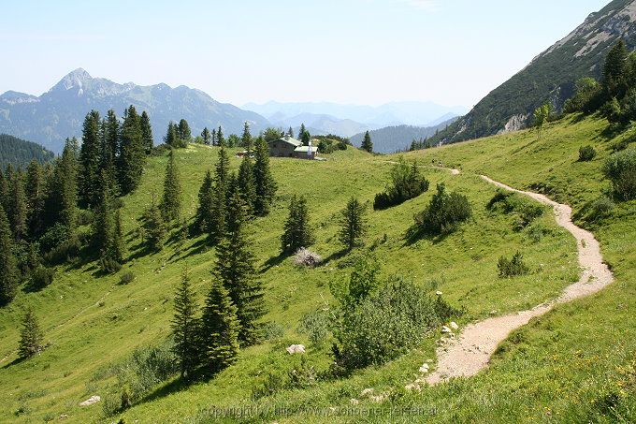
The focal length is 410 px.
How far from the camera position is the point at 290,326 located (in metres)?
32.9

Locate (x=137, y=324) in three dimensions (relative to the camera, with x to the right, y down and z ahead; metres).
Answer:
(-21.57, 13.45, 49.38)

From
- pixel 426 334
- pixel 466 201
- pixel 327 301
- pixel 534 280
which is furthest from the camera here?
pixel 466 201

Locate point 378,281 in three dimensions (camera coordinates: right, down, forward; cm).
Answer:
(344, 394, 2347)

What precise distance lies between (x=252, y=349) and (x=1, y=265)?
66.4 metres

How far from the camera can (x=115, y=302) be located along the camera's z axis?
6091cm

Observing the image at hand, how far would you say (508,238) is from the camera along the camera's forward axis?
35.8 m

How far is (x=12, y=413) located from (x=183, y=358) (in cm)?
1930

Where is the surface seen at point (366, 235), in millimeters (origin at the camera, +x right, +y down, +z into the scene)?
(5914, 2871, 50594)

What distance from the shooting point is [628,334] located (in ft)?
46.4

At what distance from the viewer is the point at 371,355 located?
58.6ft

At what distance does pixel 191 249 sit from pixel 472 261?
5131cm

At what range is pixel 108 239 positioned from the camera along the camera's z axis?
76562 millimetres

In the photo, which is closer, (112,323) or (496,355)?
(496,355)

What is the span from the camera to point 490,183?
52.0 meters

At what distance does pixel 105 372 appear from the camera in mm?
36312

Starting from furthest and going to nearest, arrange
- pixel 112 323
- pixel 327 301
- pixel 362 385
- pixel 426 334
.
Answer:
pixel 112 323, pixel 327 301, pixel 426 334, pixel 362 385

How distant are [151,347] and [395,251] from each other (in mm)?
24935

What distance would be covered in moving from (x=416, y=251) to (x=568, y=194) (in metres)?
15.4

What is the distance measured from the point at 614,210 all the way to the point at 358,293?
73.2ft

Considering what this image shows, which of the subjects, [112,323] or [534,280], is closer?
[534,280]

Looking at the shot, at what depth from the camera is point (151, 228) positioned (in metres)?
77.1
